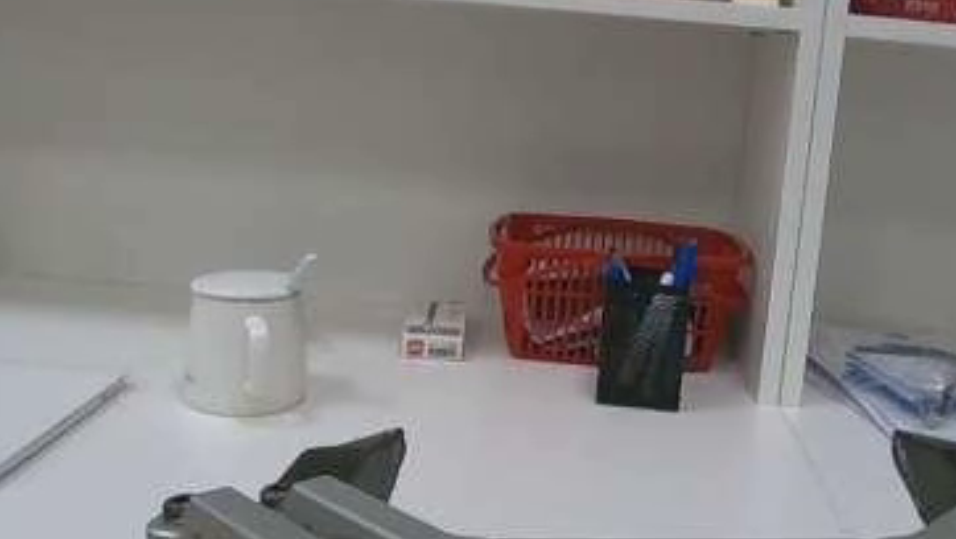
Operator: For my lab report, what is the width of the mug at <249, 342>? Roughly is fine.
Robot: 9 centimetres
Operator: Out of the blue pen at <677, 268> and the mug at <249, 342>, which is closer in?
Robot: The mug
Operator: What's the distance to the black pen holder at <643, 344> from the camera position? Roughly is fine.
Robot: 88 centimetres
